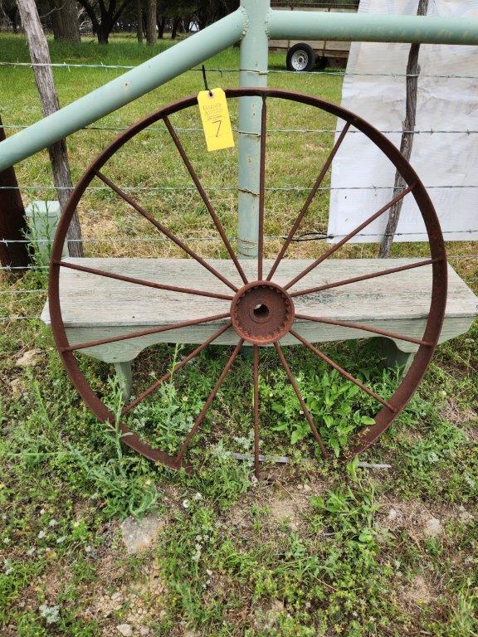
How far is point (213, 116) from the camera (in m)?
1.57
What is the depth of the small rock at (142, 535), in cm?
175.8
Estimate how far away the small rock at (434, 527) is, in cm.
182.0
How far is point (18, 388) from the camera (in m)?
2.25
